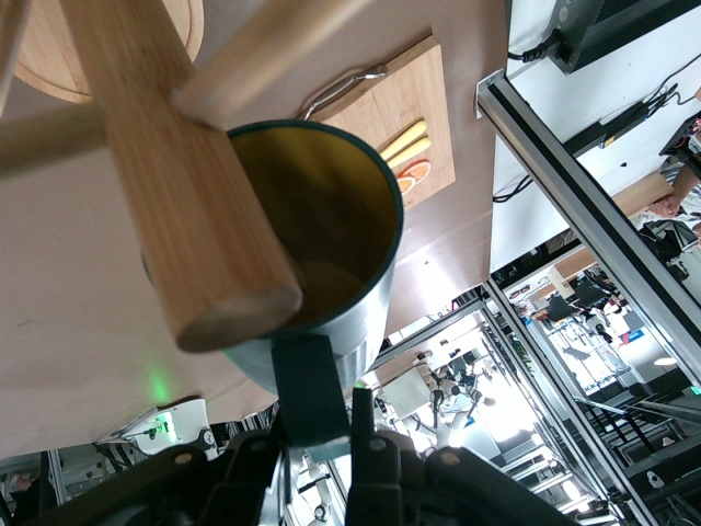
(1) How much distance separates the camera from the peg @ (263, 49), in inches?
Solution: 2.8 in.
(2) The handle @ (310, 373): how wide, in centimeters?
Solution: Looks like 1.8 cm.
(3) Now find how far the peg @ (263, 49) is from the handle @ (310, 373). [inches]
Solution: Just about 3.4 in.
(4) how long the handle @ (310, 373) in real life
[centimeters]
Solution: Probably 3.2 cm.
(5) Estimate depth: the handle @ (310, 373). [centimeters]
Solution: Somewhere near 12.4 cm.
